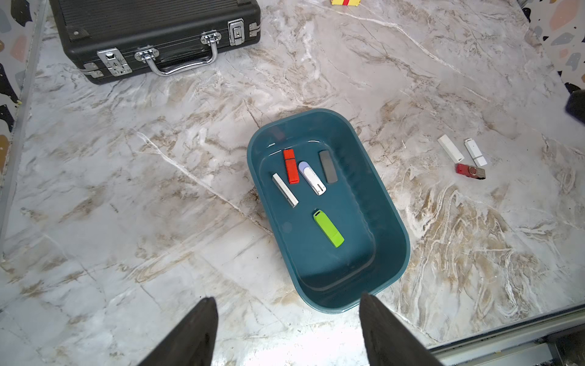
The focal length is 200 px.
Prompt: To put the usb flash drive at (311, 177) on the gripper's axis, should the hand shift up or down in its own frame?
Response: down

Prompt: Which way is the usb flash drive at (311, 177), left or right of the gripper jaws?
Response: right

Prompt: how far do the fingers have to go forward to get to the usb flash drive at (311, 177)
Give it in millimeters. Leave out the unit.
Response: 232

